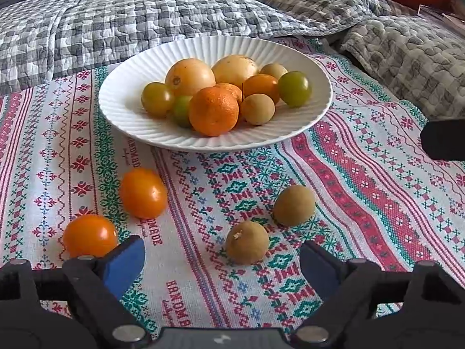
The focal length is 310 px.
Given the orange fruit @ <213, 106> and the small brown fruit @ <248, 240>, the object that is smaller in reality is the small brown fruit.
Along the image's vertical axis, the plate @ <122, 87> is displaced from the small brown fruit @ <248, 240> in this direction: up.
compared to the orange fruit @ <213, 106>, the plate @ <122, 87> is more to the left in this shot.
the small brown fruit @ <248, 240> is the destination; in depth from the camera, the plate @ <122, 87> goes closer
